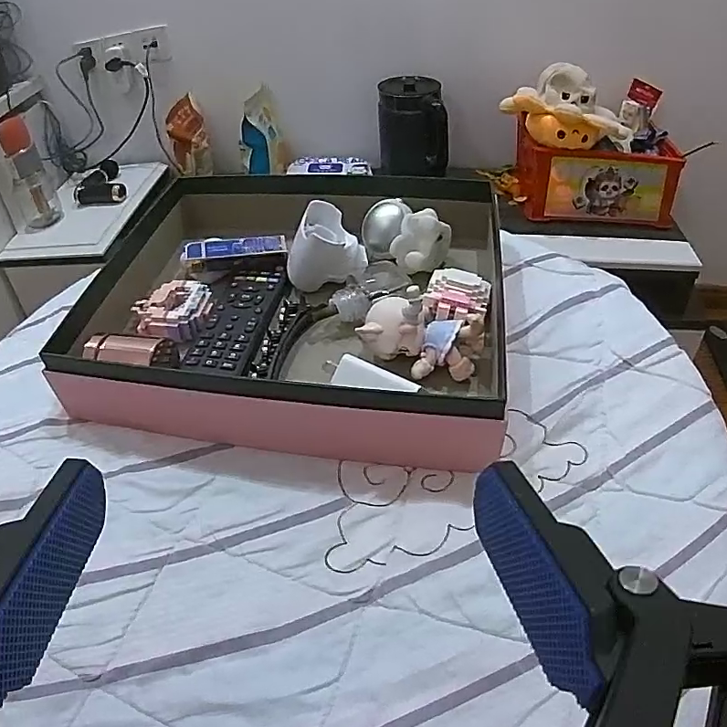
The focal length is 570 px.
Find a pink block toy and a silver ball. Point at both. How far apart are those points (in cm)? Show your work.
Pink block toy: pixel (174, 306), depth ≈ 40.8 cm
Silver ball: pixel (384, 224), depth ≈ 42.2 cm
Difference in the image plane ≈ 16.9 cm
Depth difference = 42.2 - 40.8 = 1.4 cm
Straight-line distance = √(difference in the image plane² + depth difference²) = √(16.9² + 1.4²) = 17.0 cm
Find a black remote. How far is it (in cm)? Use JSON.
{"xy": [234, 327], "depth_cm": 38.7}
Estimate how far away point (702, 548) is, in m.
0.221
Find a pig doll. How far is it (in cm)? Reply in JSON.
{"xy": [403, 331], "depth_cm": 33.8}
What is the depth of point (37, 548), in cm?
8.3
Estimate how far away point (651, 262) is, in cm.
88.2
